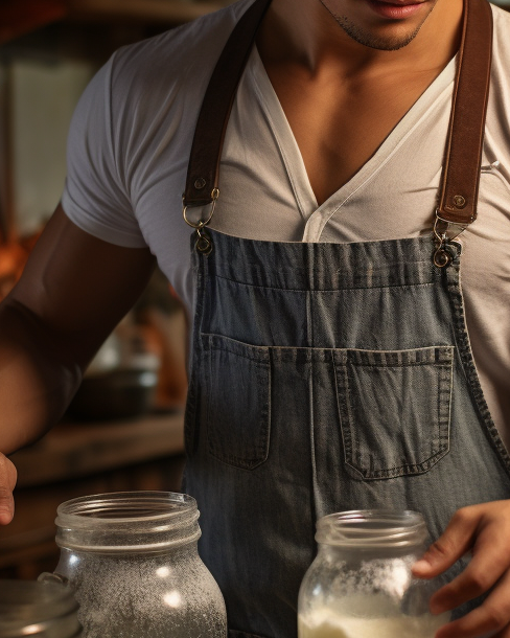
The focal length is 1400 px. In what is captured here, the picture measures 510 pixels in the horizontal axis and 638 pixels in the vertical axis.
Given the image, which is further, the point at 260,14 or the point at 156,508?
the point at 260,14

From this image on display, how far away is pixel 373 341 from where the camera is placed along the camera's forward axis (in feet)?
5.29

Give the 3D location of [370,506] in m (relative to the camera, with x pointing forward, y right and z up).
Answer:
(1.59, 0.13, -0.21)

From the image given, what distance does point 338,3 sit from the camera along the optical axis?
157 cm

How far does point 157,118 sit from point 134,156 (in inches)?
2.2

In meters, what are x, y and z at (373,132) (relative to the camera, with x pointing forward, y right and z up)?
(1.67, 0.14, 0.22)

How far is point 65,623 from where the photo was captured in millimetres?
1126

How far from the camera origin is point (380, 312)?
1609mm

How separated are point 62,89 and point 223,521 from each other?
110 inches

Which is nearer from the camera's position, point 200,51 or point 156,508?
point 156,508

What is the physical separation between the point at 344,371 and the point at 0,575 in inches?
69.1

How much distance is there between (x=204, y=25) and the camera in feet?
6.08

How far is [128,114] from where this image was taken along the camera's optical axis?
1.79 meters

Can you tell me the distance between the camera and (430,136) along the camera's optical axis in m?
1.63

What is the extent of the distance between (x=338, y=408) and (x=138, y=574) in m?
0.39

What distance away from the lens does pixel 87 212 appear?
6.08 ft

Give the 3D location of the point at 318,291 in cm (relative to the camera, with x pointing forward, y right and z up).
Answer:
(162, 7, 3)

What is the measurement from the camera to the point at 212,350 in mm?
1711

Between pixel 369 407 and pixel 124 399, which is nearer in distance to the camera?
pixel 369 407

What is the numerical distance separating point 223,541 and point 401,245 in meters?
0.41

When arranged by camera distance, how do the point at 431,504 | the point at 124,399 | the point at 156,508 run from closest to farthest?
the point at 156,508 → the point at 431,504 → the point at 124,399

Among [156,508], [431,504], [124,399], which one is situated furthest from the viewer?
[124,399]

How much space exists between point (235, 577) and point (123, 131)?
22.6 inches
